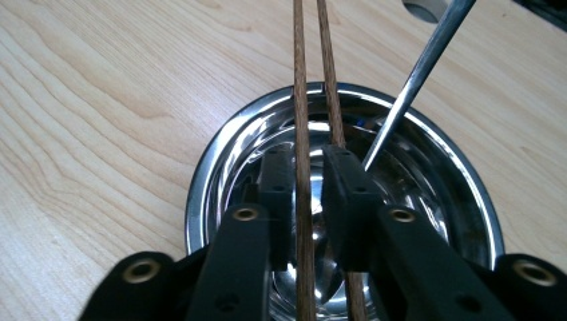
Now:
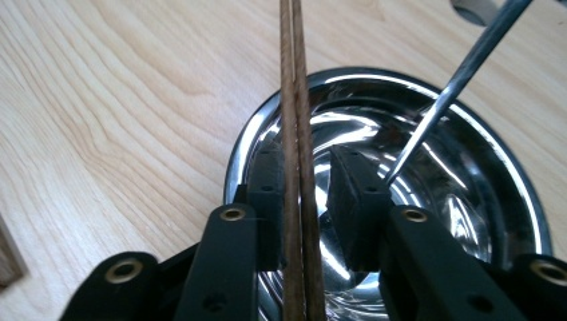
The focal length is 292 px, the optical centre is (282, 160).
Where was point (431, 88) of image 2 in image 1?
[383, 98]
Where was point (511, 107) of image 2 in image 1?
[465, 102]
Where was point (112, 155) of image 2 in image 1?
[69, 192]
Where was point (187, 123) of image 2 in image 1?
[147, 149]
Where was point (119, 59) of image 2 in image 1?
[67, 87]
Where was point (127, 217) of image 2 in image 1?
[91, 256]
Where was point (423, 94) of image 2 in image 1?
[376, 103]
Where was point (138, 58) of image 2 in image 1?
[87, 83]
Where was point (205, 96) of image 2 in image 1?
[163, 119]
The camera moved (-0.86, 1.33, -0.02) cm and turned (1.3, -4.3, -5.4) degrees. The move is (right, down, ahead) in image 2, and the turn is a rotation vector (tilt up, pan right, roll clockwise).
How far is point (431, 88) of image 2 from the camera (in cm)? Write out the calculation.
In image 1: (383, 98)
Lens distortion: small
With the camera's turn undone = (383, 98) rotated by (-1.3, 4.3, 5.4) degrees = (413, 114)
Disparity in y = 114 - 88 = 26 px
Pixels from centre = 114 - 160 = -46 px
Depth = (focal length * move down - pixels from centre * move ahead) / disparity = (292 * 1.33 - (-46) * (-0.02)) / 26 = (388.36 - 0.92) / 26 = 387.44 / 26 = 14.9 cm
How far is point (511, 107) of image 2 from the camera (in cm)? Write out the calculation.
In image 1: (465, 102)
Lens distortion: small
With the camera's turn undone = (465, 102) rotated by (-1.3, 4.3, 5.4) degrees = (501, 125)
Disparity in y = 125 - 107 = 18 px
Pixels from centre = 125 - 160 = -35 px
Depth = (focal length * move down - pixels from centre * move ahead) / disparity = (292 * 1.33 - (-35) * (-0.02)) / 18 = (388.36 - 0.7) / 18 = 387.66 / 18 = 21.5 cm
